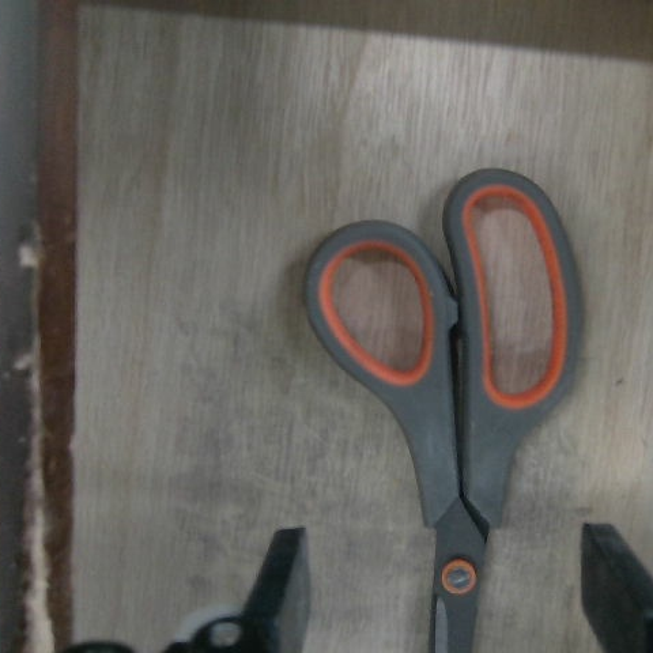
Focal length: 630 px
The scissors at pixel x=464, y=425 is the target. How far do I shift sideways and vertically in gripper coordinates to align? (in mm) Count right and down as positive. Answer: 8, -28
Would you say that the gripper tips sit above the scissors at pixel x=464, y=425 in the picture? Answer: no
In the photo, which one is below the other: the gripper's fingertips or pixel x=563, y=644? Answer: pixel x=563, y=644
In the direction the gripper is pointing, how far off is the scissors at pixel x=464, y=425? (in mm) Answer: 24
